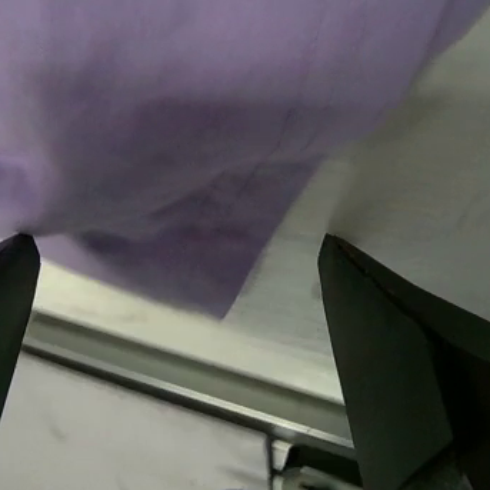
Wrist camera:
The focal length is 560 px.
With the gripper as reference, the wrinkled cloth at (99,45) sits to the left.
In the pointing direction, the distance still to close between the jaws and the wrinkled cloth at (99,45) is 2 centimetres.
